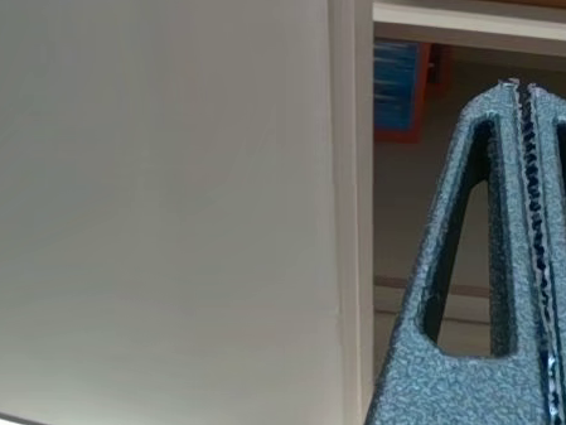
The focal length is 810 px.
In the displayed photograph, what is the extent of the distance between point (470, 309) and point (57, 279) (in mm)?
435

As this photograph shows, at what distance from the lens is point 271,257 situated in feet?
2.107

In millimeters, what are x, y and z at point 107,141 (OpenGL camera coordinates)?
(-124, 53, -622)

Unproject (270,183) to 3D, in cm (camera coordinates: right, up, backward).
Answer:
(-0.7, 2.2, -59.0)

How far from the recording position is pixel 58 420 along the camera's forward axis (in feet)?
3.075

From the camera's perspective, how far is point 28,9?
1.855 feet

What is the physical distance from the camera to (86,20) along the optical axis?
1.816 feet

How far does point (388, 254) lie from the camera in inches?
38.84

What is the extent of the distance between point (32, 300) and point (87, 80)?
283mm

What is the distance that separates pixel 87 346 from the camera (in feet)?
2.682

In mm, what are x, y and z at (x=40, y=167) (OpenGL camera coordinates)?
(-182, 37, -669)

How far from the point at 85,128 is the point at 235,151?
0.116m

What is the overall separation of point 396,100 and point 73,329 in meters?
0.517

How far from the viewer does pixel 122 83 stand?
57.8 cm

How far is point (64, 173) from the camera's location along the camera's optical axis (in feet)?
2.176

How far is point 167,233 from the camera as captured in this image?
667 millimetres
